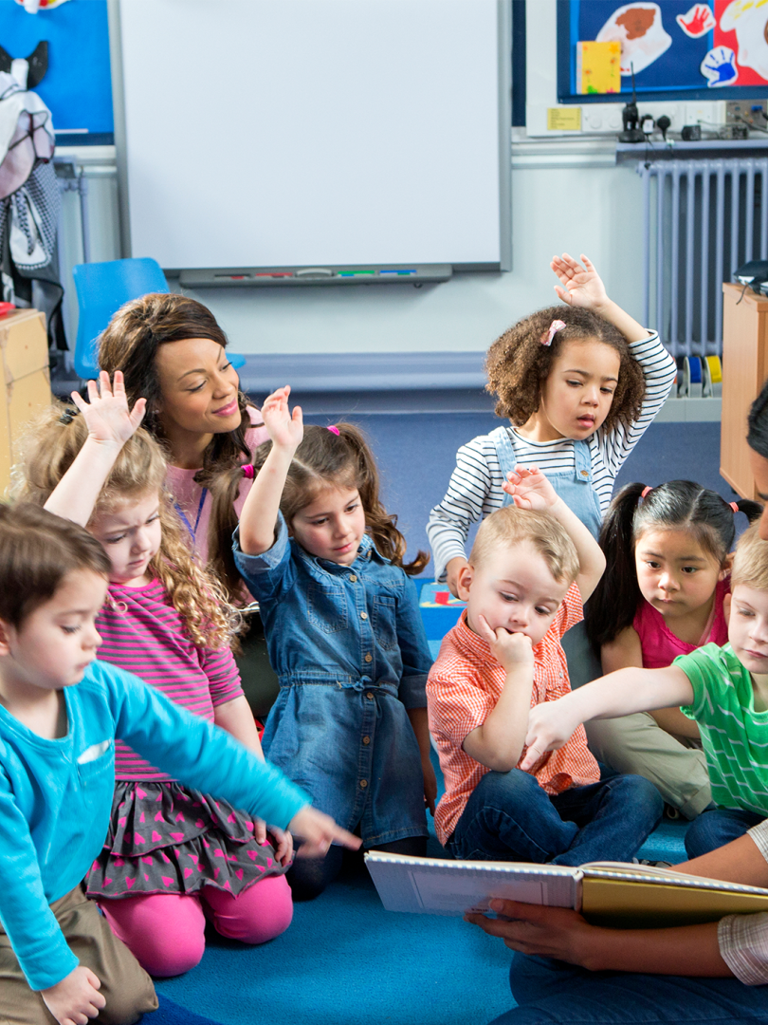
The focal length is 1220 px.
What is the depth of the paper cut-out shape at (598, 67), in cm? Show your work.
Edge pixels: (597, 40), (597, 94)
True size ≈ 23.3 cm
Size in the image = 94 − 40 = 54 px
Depth = focal length × true size ÷ size in the image = 1220 × 23.3 ÷ 54 = 526.4 cm
